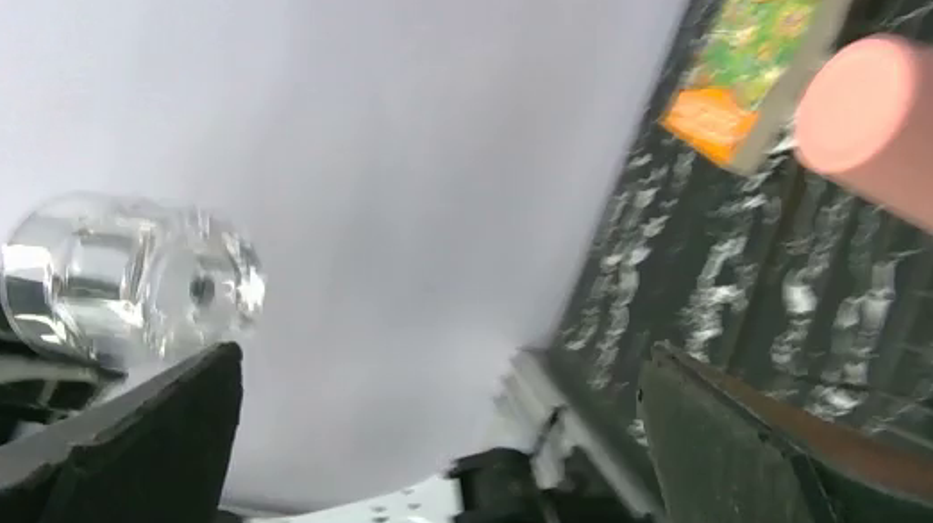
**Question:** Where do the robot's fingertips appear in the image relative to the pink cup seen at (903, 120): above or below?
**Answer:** below

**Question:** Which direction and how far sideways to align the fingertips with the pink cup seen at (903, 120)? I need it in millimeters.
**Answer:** right 187mm

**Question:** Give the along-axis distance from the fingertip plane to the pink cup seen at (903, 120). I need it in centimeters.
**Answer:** about 14.1cm

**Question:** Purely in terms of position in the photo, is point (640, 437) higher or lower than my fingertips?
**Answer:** lower

